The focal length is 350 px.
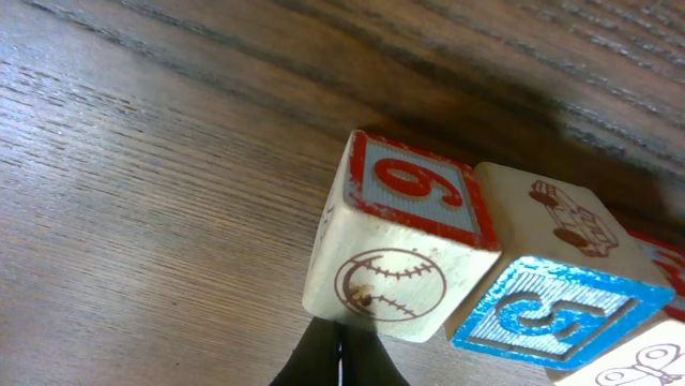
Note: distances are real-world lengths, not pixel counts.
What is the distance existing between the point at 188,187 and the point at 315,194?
0.111 ft

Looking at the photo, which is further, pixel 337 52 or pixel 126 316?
pixel 126 316

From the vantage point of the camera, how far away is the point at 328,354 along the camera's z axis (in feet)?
0.213

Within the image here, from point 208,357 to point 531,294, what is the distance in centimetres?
13.3

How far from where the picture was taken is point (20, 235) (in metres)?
0.110

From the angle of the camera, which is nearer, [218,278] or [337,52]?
[337,52]

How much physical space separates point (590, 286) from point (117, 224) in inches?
4.64

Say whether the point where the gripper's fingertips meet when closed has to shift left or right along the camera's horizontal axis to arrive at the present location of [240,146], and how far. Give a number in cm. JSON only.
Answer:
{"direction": "left", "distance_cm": 2.4}

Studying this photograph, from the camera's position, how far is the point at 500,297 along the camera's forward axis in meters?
0.061

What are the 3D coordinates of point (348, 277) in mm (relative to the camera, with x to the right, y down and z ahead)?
(2, 15, 63)

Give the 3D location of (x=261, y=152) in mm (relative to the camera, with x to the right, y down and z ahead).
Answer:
(-19, -9, 84)

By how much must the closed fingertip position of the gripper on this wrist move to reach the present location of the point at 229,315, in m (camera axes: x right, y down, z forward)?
(-0.039, 0.010, 0.030)

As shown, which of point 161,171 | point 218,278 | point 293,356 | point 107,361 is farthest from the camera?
point 107,361

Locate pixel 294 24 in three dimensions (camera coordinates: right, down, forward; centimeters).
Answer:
(-0.9, -3.2, 6.6)

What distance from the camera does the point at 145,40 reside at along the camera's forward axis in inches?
2.78

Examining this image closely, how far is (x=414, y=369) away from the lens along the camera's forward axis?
0.438 feet

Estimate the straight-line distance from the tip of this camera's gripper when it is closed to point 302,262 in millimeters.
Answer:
20

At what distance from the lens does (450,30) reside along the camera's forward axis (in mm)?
64

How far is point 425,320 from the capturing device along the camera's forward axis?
0.223 feet

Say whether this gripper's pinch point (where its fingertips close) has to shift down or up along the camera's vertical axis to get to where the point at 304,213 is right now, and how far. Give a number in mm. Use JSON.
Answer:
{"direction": "up", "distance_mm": 29}

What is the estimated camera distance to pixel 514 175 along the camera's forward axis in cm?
7.5

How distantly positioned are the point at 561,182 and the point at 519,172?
1.0cm

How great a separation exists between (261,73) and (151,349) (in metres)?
0.132

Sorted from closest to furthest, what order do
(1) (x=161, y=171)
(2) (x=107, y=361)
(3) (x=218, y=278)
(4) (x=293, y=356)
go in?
(4) (x=293, y=356) → (1) (x=161, y=171) → (3) (x=218, y=278) → (2) (x=107, y=361)

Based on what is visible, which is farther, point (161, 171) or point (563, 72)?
point (161, 171)

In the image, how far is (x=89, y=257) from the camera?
4.47 inches

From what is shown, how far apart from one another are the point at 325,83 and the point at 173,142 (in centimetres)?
4.1
